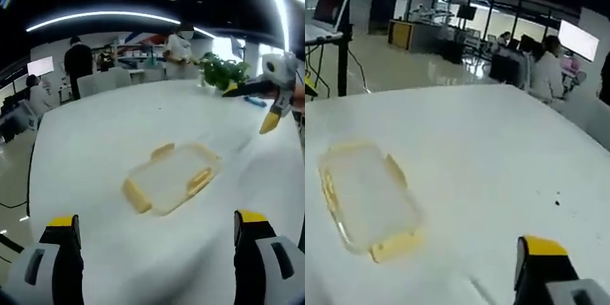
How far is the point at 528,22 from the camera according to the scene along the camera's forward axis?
4.512 metres

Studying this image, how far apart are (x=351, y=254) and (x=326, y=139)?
223mm

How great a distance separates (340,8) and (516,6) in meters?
5.746

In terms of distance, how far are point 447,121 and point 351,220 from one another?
33.6cm

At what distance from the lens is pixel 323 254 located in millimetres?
174

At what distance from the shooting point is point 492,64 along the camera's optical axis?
160.10 inches

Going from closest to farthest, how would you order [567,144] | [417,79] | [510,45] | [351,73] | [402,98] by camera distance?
[402,98]
[567,144]
[351,73]
[417,79]
[510,45]

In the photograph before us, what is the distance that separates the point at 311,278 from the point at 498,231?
0.246 m

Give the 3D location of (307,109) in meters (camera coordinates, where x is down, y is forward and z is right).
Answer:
(-0.095, 0.369, -0.329)

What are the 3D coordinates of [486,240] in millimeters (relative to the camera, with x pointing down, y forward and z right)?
(119, 268, 45)

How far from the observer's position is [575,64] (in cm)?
230.0

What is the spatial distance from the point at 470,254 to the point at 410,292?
89mm

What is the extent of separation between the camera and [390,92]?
0.549 m

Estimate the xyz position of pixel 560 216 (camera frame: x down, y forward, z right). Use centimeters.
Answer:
(11.9, 34.9, 20.2)

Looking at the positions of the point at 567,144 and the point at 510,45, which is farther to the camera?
the point at 510,45

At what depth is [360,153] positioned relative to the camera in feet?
1.052

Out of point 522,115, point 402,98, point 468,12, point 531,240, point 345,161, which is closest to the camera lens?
point 531,240

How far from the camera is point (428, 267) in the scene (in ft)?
0.695

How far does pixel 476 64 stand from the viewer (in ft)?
15.325

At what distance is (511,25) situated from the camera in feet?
15.567

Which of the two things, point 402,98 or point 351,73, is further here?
point 351,73

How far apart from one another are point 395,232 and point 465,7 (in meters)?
4.777

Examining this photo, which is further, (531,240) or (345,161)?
(345,161)
